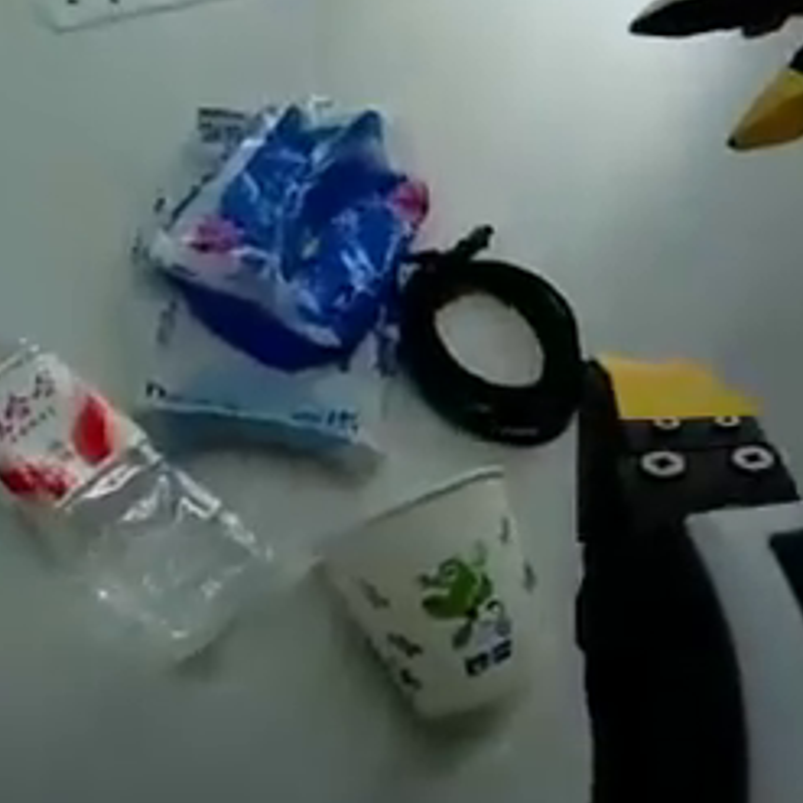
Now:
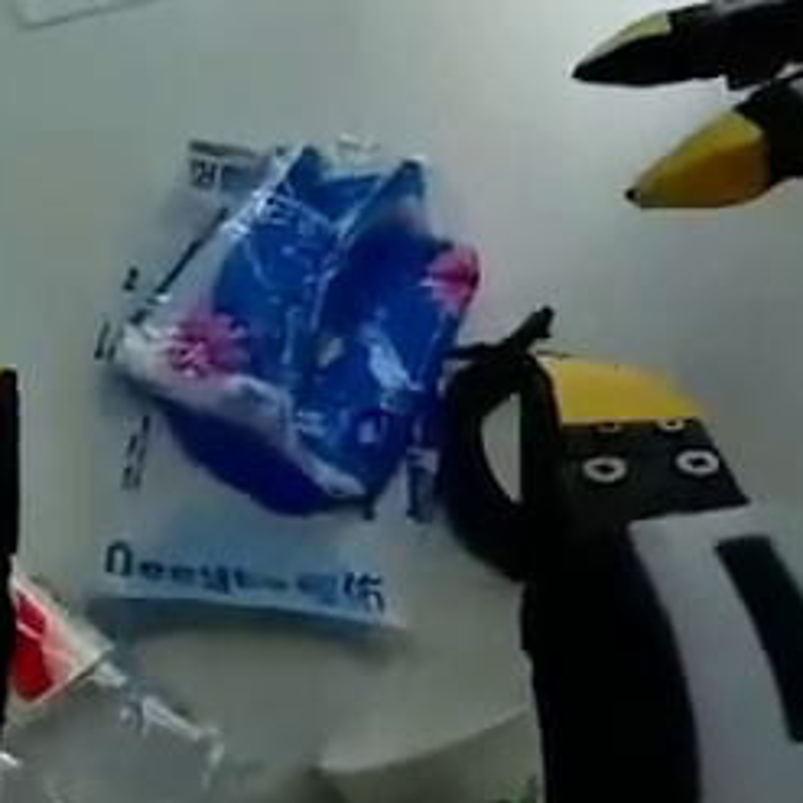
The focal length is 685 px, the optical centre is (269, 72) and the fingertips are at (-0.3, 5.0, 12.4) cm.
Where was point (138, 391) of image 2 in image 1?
[167, 279]
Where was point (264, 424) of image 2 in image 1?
[263, 291]
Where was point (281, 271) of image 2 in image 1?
[272, 191]
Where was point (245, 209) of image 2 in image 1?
[242, 152]
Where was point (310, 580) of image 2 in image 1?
[300, 415]
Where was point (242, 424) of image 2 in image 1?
[247, 298]
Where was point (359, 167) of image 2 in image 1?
[331, 119]
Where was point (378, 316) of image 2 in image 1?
[347, 225]
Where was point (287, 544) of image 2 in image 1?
[281, 390]
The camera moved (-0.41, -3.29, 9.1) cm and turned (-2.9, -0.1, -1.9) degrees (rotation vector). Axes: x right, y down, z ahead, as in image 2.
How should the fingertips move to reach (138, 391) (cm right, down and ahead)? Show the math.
Same point in image 1: (167, 279)
Lens distortion: too large to triangulate
Depth ≈ 22.2 cm
Right of the camera ≈ -4.7 cm
Down from the camera ≈ 11.4 cm
From the fingertips = (right, down, depth) - fingertips = (-4.7, 11.4, 22.2) - (-0.3, 5.0, 12.4) = (-4.4, 6.4, 9.8) cm
Between the fingers? no
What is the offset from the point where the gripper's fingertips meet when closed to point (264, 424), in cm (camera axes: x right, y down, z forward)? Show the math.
Same point in image 1: (263, 291)
Lens distortion: too large to triangulate
Depth ≈ 19.8 cm
Right of the camera ≈ -0.1 cm
Down from the camera ≈ 11.2 cm
From the fingertips = (right, down, depth) - fingertips = (-0.1, 11.2, 19.8) - (-0.3, 5.0, 12.4) = (0.2, 6.2, 7.4) cm
Between the fingers? no
